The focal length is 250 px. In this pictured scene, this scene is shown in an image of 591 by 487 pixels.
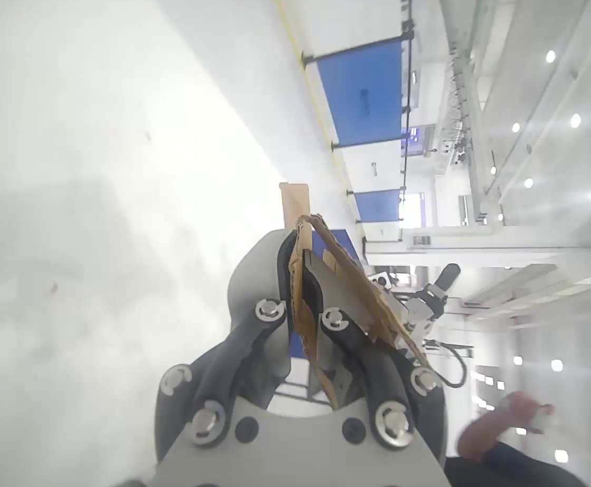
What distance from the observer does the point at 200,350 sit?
1.319ft

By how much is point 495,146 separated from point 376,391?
7.202 m

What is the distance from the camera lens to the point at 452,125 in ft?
18.239

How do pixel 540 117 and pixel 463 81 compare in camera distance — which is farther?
pixel 463 81

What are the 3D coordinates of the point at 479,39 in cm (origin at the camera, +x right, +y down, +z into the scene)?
(348.1, -387.3, 450.3)

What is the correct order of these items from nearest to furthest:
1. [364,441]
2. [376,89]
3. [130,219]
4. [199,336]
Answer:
[364,441] → [130,219] → [199,336] → [376,89]

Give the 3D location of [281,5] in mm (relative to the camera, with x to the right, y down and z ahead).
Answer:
(-135, -2285, 2397)

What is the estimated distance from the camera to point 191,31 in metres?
1.376

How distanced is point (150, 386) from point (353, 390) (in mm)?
341

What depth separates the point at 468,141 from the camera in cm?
557.9

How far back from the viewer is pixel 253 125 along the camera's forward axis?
1.968 metres

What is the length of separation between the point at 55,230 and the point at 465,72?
686.7 centimetres

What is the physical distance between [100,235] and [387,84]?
3555 mm

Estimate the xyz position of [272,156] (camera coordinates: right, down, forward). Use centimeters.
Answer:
(-19.9, -76.7, 226.9)

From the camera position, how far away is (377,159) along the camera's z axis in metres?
4.165

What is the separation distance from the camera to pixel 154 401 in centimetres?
31.6

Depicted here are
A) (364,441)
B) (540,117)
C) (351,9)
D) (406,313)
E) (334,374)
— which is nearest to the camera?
(364,441)

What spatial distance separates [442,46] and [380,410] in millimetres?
6193

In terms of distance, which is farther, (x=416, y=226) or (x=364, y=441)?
(x=416, y=226)

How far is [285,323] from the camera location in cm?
9.0

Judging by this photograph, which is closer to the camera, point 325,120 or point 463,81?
point 325,120

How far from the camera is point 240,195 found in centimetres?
52.2

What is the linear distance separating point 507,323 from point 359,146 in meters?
6.042
